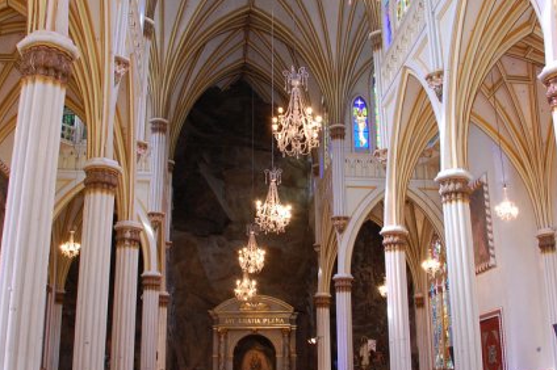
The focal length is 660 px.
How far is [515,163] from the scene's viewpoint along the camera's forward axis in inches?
735

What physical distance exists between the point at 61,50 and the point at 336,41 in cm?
1577

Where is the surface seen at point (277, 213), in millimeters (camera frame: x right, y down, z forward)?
(-15, 772, 17832)

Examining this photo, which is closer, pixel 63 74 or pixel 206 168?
pixel 63 74

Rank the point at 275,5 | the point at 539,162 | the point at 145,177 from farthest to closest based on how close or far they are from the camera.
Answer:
the point at 275,5 → the point at 145,177 → the point at 539,162

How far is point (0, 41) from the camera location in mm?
16437

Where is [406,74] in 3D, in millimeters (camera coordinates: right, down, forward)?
(3205, -2772, 16411)

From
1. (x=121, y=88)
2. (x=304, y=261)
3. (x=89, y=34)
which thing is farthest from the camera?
(x=304, y=261)

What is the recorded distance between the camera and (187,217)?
33.4m

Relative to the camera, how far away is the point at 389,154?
1735 cm

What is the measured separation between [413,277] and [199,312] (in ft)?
35.4

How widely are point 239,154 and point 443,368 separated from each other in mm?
16076

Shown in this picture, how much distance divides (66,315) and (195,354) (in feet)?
20.6

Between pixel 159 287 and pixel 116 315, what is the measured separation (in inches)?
284

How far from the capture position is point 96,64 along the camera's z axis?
12566 mm

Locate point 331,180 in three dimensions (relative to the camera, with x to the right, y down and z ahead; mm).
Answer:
(1941, -164, 23827)

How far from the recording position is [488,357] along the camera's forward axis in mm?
19684

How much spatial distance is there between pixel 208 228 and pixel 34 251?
2520cm

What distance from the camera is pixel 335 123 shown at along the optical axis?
2286 cm

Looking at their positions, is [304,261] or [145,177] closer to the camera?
[145,177]

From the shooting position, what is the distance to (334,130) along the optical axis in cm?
2282

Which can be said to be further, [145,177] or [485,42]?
[145,177]

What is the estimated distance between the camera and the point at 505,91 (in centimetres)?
1819
